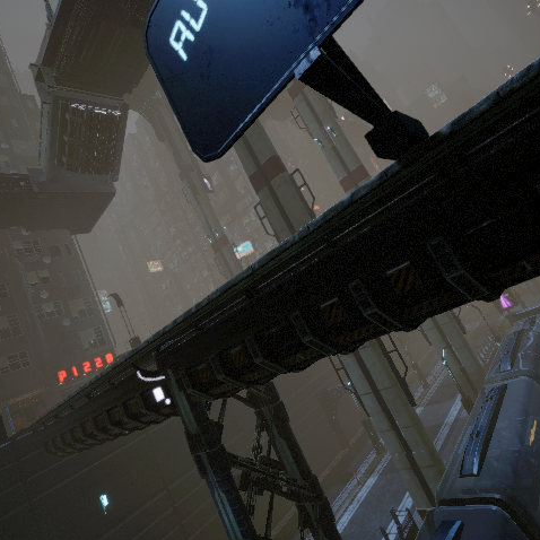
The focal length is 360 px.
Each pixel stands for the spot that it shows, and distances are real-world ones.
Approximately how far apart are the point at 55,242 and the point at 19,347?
10.3 m

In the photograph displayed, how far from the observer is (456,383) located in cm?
2522

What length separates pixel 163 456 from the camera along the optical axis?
850 inches

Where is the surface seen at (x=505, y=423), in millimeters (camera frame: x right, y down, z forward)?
(9828, 6349, 15623)

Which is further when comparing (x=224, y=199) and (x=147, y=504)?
(x=224, y=199)

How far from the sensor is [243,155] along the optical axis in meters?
19.8

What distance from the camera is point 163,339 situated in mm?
9351

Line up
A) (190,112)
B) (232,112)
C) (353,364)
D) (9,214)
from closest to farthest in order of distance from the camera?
(232,112)
(190,112)
(353,364)
(9,214)

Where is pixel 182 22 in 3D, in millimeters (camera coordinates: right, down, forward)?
(-956, -2711, 3799)

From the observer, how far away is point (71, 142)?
72.1ft

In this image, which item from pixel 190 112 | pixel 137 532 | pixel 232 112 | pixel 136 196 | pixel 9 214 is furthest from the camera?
pixel 136 196

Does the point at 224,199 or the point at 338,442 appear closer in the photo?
the point at 338,442

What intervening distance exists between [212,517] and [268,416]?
1439cm

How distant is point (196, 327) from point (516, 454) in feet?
37.3

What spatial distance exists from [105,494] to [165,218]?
2443 inches

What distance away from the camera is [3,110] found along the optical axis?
1423 inches

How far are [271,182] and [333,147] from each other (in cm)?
1094

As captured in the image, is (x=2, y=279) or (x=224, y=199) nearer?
(x=2, y=279)

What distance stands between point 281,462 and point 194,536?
14.3m

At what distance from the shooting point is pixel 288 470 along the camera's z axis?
38.1 ft

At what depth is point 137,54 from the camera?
20.9 metres

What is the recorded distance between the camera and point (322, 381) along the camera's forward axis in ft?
109

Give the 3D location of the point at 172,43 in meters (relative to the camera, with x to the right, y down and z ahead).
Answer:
(-1.11, -2.57, 3.96)
